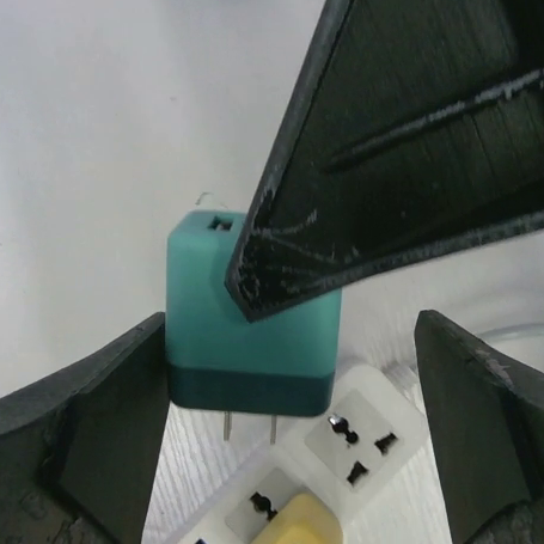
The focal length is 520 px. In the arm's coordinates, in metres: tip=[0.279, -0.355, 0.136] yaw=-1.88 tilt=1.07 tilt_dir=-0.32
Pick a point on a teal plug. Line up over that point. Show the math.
Teal plug: at (248, 367)
Spot straight below the gripper: (296, 323)
Gap right in the image ≈ -0.012 m
Gap up in the image ≈ -0.011 m
Image right, in the arm's axes = (cos(yaw), sin(yaw)) = (cos(-1.88), sin(-1.88)) = (-0.304, -0.953)
Image up, in the arm's axes = (-sin(yaw), cos(yaw)) = (0.953, -0.304)
Move = gap right · image right + gap up · image up = -0.012 · (-0.304, -0.953) + (-0.011) · (0.953, -0.304) = (-0.007, 0.015) m
Goal = tip + move = (0.279, -0.355) + (-0.007, 0.015) = (0.272, -0.340) m
Length of the move = √((-0.007)² + 0.015²) = 0.017 m
Lined up to begin with (within 0.02 m)? 0.017 < 0.02, so yes
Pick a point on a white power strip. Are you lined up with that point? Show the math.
White power strip: at (338, 453)
Spot straight below the gripper: (296, 323)
Gap right in the image ≈ 0.020 m
Gap up in the image ≈ -0.052 m
Image right, in the arm's axes = (cos(yaw), sin(yaw)) = (cos(-1.88), sin(-1.88)) = (-0.304, -0.953)
Image up, in the arm's axes = (-sin(yaw), cos(yaw)) = (0.953, -0.304)
Move = gap right · image right + gap up · image up = 0.020 · (-0.304, -0.953) + (-0.052) · (0.953, -0.304) = (-0.056, -0.003) m
Goal = tip + move = (0.279, -0.355) + (-0.056, -0.003) = (0.223, -0.358) m
Length of the move = √((-0.056)² + (-0.003)²) = 0.056 m
Lined up (within 0.02 m)? 0.056 ≥ 0.02, so no
